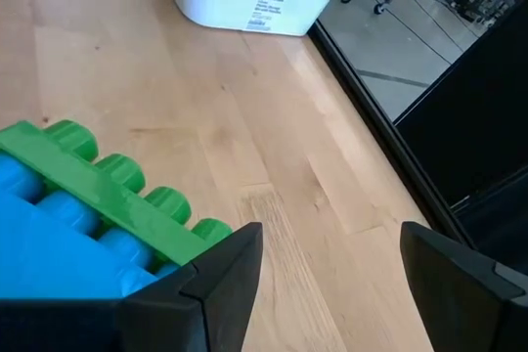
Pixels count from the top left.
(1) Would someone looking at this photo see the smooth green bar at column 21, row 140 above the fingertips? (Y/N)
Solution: Y.
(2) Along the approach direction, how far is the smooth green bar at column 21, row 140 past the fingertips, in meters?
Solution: 0.050 meters.
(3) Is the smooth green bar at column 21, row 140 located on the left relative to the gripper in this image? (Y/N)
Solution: Y.
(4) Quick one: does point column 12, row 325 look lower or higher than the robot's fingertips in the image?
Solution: Lower.
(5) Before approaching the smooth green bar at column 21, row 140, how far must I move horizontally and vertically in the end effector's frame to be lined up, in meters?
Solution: Left 0.143 meters, up 0.020 meters.
